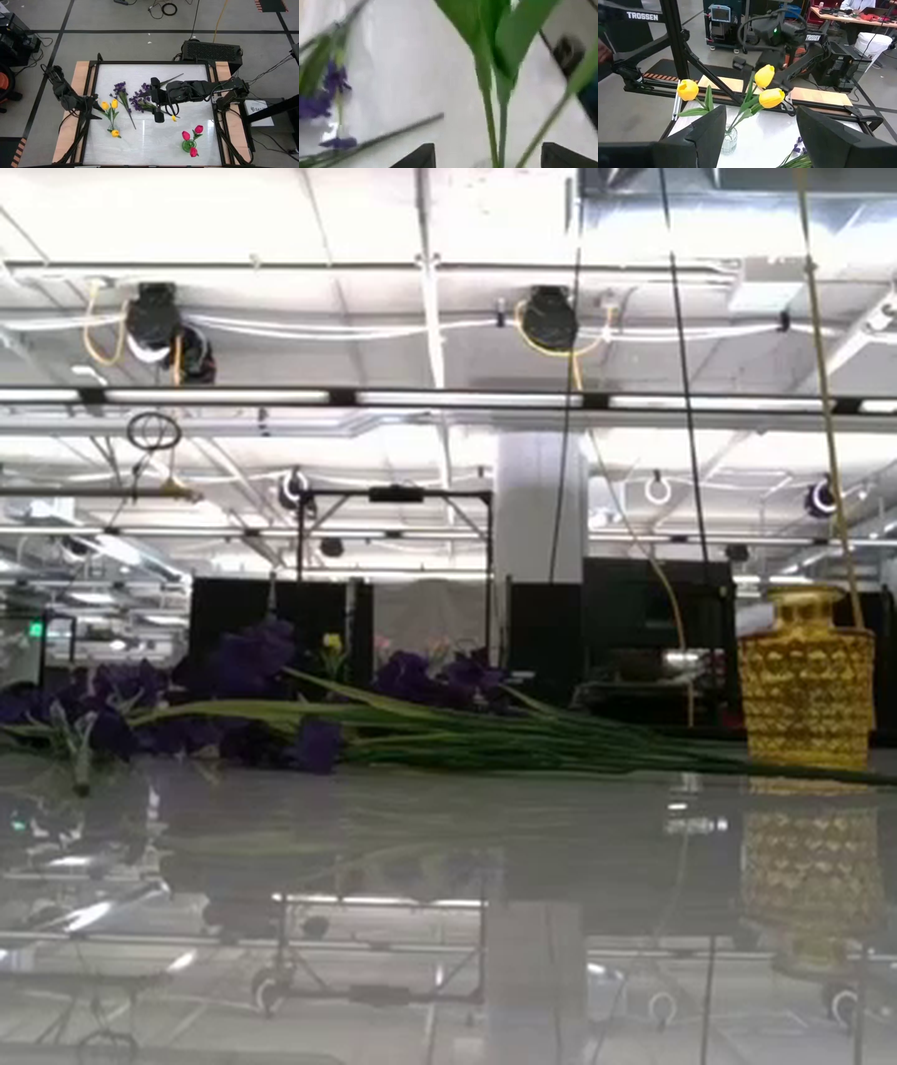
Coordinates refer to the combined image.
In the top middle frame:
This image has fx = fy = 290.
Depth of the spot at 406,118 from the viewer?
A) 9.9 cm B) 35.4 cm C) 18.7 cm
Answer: B)
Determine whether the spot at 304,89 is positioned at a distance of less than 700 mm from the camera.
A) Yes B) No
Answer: A)
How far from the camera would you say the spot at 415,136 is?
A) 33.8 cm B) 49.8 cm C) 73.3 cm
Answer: A)
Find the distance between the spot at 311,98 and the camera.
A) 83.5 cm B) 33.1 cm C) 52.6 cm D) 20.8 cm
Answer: B)
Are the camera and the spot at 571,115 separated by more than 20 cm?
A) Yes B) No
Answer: A)
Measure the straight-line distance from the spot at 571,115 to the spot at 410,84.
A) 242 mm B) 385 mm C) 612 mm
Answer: A)
